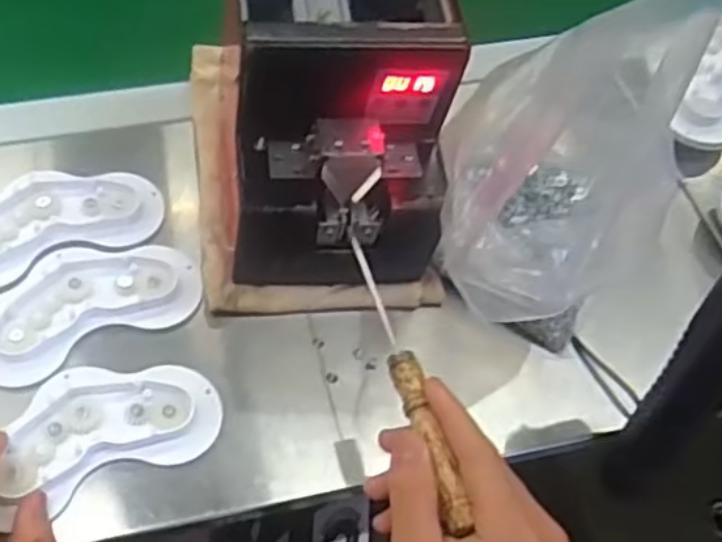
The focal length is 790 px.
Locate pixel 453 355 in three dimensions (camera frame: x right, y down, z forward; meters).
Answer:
(0.068, 0.066, 0.630)

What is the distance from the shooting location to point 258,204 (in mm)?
450

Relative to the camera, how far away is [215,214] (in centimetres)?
53.0

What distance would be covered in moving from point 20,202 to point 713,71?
55.3 centimetres

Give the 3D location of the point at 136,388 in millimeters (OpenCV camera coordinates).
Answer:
(-134, 69, 453)

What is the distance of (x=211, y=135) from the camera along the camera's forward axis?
56.2 centimetres

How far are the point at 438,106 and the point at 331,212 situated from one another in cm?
8.7

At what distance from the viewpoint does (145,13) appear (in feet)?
2.46

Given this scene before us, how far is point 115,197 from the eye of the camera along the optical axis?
53.2 centimetres

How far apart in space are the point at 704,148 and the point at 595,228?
0.24 meters

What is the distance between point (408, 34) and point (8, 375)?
302mm

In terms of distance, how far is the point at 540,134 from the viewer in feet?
1.42

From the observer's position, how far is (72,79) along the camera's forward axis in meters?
0.74

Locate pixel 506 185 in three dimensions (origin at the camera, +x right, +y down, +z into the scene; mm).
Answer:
(73, -43, 437)

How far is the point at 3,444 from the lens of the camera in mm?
410

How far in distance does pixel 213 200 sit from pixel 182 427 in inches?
6.53

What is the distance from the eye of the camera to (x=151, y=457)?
43.5 centimetres
